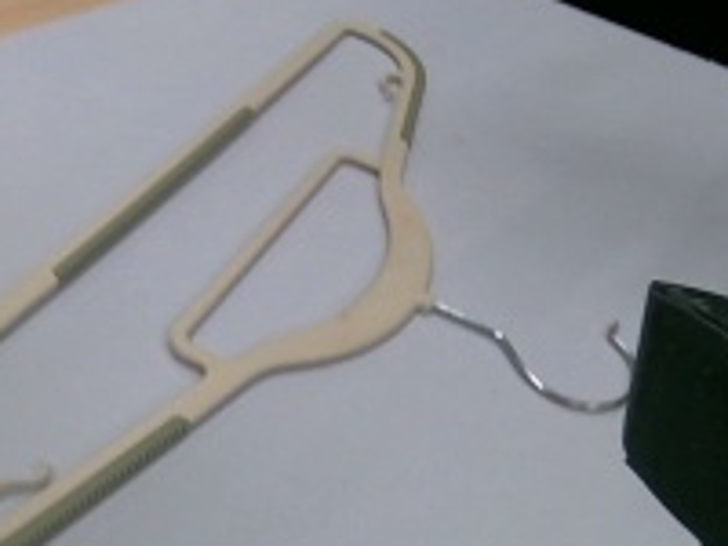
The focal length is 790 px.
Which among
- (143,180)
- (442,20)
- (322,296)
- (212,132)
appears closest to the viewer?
(322,296)

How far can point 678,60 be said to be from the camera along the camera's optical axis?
1.742 ft

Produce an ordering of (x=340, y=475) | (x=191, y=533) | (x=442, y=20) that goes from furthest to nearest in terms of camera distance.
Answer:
(x=442, y=20)
(x=340, y=475)
(x=191, y=533)

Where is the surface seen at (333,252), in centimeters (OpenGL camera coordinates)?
(-1.4, 0.8, -32.8)

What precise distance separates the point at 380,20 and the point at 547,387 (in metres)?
0.290

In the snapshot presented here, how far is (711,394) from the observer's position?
3.48 inches

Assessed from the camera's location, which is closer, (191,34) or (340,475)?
(340,475)

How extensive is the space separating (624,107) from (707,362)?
1.344 ft

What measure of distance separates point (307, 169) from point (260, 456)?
6.36 inches

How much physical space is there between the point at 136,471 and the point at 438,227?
0.178m

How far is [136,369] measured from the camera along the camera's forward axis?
0.261m

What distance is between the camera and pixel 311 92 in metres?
0.422

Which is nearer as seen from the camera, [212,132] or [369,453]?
[369,453]

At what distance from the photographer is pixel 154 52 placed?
0.422 meters

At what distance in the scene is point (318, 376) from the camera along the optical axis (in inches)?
10.91

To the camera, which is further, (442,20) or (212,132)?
(442,20)

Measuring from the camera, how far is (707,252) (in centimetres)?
38.0

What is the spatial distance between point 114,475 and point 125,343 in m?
0.056

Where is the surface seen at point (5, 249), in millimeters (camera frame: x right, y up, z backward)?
(-139, 9, -289)

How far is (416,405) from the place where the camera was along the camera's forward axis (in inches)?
10.93

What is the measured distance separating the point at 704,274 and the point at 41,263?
276 mm

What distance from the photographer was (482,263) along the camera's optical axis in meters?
0.343

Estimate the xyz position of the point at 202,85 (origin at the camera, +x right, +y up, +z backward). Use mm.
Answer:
(-85, 98, -406)
